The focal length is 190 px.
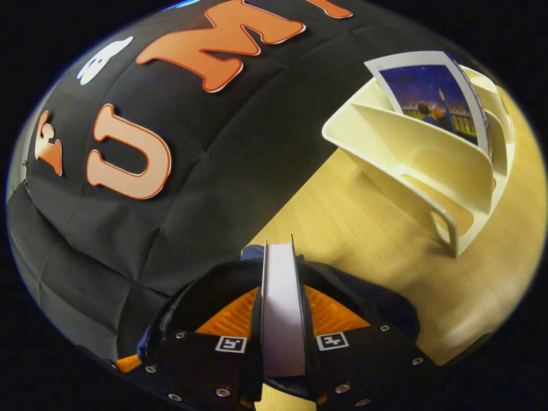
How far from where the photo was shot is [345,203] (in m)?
0.42

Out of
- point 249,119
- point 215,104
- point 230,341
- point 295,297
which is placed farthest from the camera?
point 249,119

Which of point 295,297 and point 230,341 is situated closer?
point 230,341

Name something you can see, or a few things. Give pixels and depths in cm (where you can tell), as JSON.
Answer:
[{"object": "book", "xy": [280, 308], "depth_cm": 11.3}, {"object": "pale wood-grain table", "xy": [363, 228], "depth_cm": 34.3}, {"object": "bookshelf", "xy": [420, 154]}]

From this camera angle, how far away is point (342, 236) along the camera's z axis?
376mm

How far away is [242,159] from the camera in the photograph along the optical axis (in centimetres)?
47.6

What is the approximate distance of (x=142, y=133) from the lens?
0.34m

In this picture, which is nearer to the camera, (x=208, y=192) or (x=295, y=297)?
(x=295, y=297)

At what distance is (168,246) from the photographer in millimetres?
588

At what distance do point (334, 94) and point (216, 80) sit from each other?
31.1 cm

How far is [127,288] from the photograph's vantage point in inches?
17.04

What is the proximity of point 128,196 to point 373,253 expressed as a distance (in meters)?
0.69

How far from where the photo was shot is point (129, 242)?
502 mm

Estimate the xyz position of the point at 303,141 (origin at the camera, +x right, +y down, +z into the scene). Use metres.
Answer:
(0.082, -0.202, 0.483)

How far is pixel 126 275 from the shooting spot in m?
0.47

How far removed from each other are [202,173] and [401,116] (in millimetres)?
475

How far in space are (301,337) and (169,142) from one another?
499mm

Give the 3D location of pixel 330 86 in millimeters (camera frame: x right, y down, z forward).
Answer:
(155, -370, 386)
